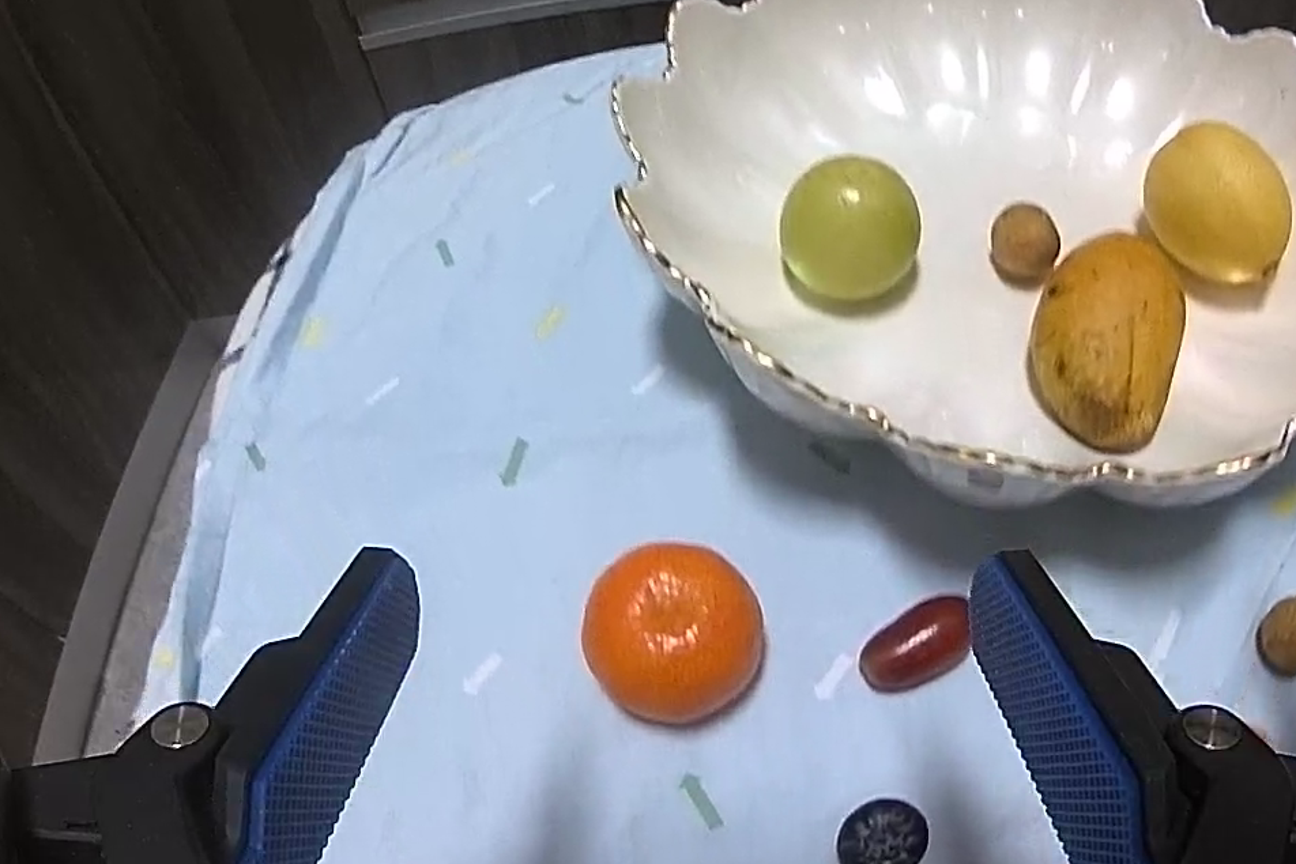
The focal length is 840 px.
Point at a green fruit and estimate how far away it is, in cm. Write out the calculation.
Position in the image: (847, 229)
Endpoints: (778, 228), (921, 240)
Span in the image = √((921 - 778)² + (240 - 228)²) = 144 px
Real span ≈ 4.7 cm
Distance from the camera = focal length · real span / span in the image = 840 · 4.7 / 144 = 27.4 cm
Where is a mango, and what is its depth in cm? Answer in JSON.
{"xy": [1106, 340], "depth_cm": 22.3}
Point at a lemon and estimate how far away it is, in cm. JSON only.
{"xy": [1219, 202], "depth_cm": 24.2}
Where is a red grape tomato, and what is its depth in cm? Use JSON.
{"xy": [915, 640], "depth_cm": 19.7}
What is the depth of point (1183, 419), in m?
0.228
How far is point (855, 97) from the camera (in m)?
0.346
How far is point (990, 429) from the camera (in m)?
0.242
